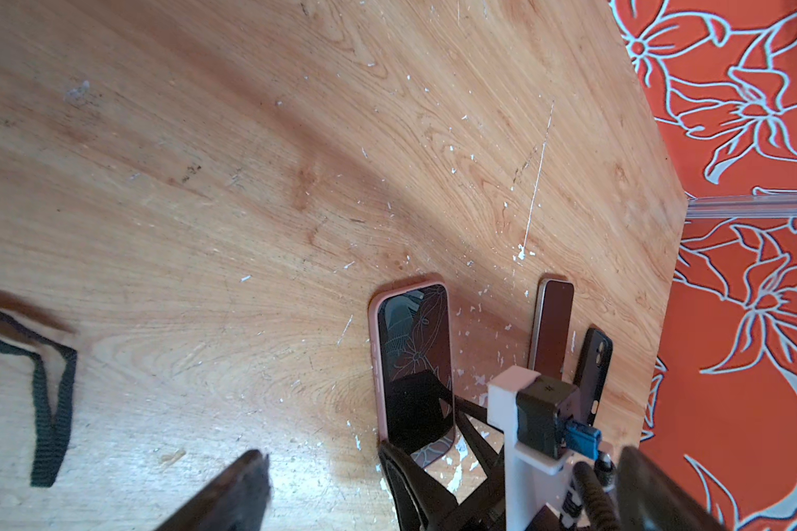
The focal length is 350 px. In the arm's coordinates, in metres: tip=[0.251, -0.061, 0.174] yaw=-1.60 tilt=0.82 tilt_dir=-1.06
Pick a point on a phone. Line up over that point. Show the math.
Phone: pixel (414, 365)
Going straight down, the gripper lands at: (254, 341)
Error right in the image: about 0.114 m
Error up in the image: about -0.039 m
Image right, in the arm's axes = (cos(yaw), sin(yaw)) = (cos(-1.60), sin(-1.60)) = (-0.029, -1.000)
Image up, in the arm's axes = (-sin(yaw), cos(yaw)) = (1.000, -0.029)
Move = error right * image right + error up * image up = 0.114 * (-0.029, -1.000) + (-0.039) * (1.000, -0.029) = (-0.042, -0.113) m
Goal = tip + move = (0.251, -0.061) + (-0.042, -0.113) = (0.209, -0.174) m
Length of the move = sqrt((-0.042)^2 + (-0.113)^2) = 0.121 m
Lined up to begin with (within 0.02 m)? 0.121 >= 0.02, so no
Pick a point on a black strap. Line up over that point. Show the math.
Black strap: pixel (51, 450)
Going straight down, the gripper lands at: (254, 341)
Error right in the image: about -0.085 m
Error up in the image: about -0.029 m
Image right, in the arm's axes = (cos(yaw), sin(yaw)) = (cos(-1.60), sin(-1.60)) = (-0.029, -1.000)
Image up, in the arm's axes = (-sin(yaw), cos(yaw)) = (1.000, -0.029)
Move = error right * image right + error up * image up = -0.085 * (-0.029, -1.000) + (-0.029) * (1.000, -0.029) = (-0.027, 0.086) m
Goal = tip + move = (0.251, -0.061) + (-0.027, 0.086) = (0.224, 0.025) m
Length of the move = sqrt((-0.027)^2 + 0.086^2) = 0.090 m
Lined up to begin with (within 0.02 m)? 0.090 >= 0.02, so no
